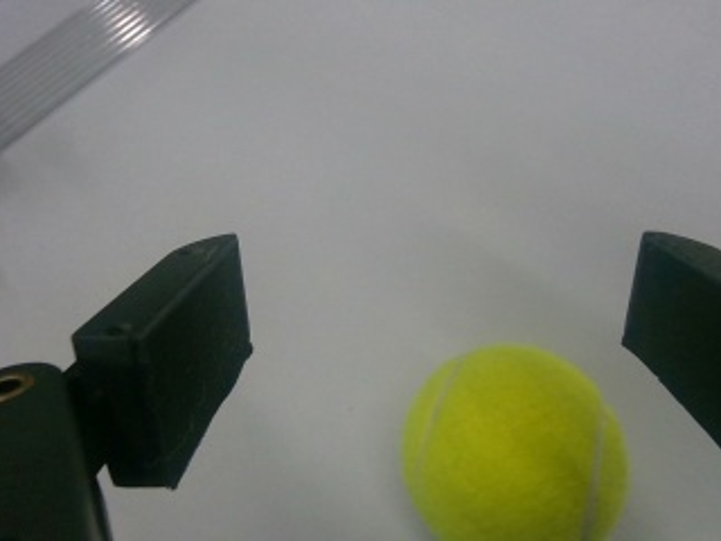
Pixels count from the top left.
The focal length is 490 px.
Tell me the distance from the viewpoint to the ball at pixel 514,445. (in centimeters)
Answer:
around 12.4 centimeters
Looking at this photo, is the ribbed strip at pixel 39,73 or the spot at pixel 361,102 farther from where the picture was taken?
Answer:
the ribbed strip at pixel 39,73
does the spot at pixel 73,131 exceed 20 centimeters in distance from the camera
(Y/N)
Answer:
Y
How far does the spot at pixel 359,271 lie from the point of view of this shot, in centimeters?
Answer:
around 23.1 centimeters
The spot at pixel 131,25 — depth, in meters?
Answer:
around 0.394 meters
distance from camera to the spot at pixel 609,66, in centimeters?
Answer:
around 24.7 centimeters
